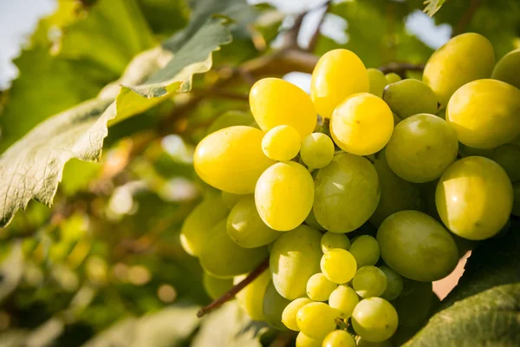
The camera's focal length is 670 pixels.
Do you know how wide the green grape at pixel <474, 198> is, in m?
0.020 m
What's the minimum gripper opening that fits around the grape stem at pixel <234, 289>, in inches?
0.1 in
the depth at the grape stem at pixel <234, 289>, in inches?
8.0 in
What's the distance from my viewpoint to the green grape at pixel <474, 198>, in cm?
17.0 cm
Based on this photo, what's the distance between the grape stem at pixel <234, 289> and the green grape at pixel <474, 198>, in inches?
3.0 in
